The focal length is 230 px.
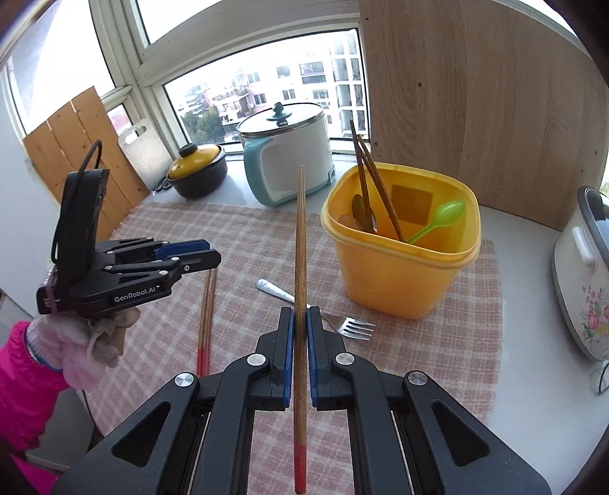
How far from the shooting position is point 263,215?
0.435m

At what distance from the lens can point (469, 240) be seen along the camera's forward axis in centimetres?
16.6

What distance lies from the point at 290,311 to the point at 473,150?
414 mm

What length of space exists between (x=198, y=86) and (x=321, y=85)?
0.383 m

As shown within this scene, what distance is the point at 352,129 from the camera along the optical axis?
8.59 inches

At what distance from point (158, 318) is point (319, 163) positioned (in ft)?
1.294

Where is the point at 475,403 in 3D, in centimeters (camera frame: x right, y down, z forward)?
(19.4, 16.7, 16.4)

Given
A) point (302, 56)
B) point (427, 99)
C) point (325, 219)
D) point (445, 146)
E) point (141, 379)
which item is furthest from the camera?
point (302, 56)

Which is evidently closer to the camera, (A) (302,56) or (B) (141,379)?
(B) (141,379)

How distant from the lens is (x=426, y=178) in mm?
215

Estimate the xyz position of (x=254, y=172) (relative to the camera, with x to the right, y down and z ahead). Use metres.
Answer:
(-0.075, -0.130, 0.358)

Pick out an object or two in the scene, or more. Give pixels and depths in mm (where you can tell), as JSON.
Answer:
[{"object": "green spoon", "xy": [442, 219], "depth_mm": 210}, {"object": "flowered rice cooker", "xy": [582, 274]}, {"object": "tub", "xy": [404, 263], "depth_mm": 170}]

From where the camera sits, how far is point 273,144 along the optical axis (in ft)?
1.142

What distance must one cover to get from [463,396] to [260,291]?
0.303 meters

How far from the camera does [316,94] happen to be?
466 millimetres

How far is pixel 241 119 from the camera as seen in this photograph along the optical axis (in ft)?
1.934

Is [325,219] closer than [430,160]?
Yes

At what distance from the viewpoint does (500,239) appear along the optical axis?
0.294m
